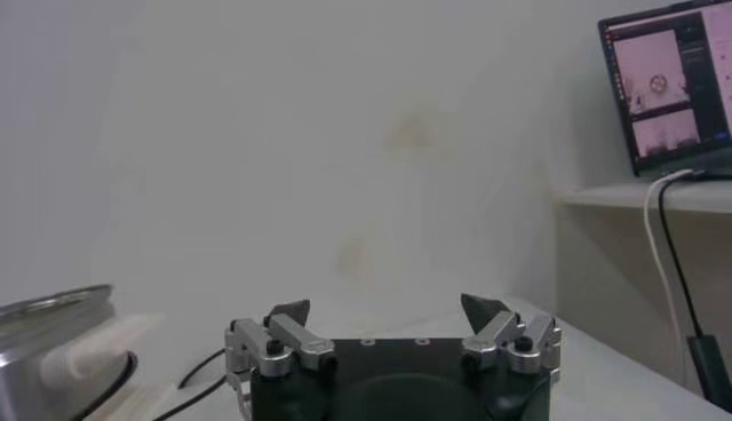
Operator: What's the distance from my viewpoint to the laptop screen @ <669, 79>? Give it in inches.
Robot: 24.6
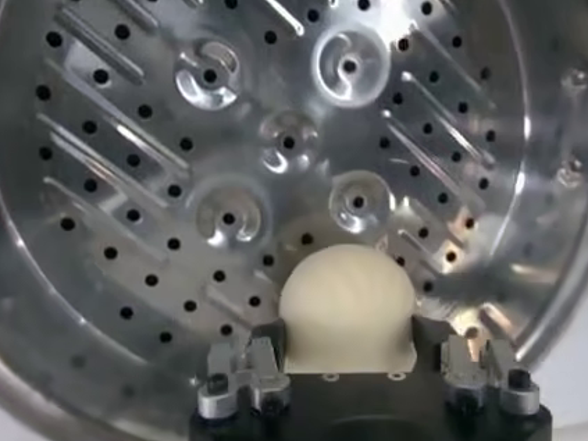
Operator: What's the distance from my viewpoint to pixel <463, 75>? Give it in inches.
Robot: 9.8
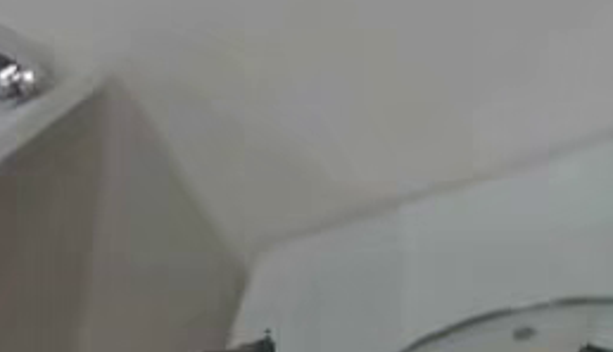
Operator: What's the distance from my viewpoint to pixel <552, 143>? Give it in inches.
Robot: 26.5
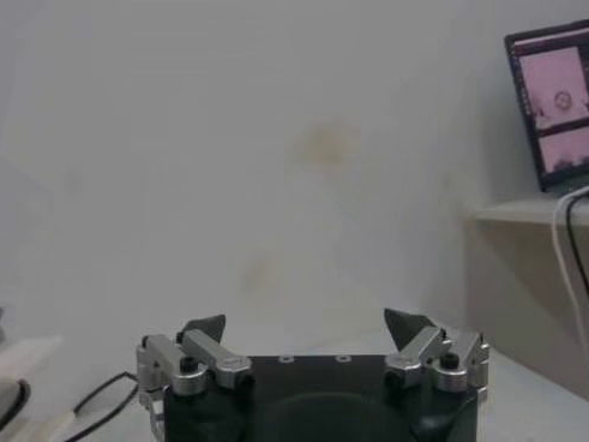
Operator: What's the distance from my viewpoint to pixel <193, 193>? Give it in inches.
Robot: 24.2
